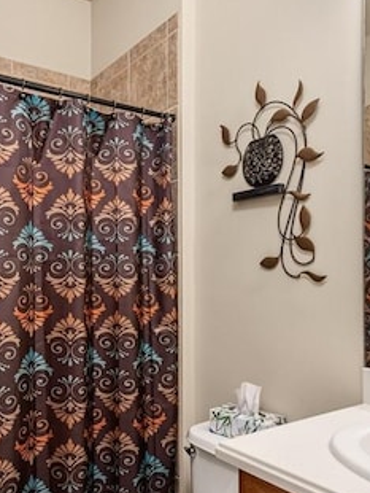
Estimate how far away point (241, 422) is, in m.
1.458
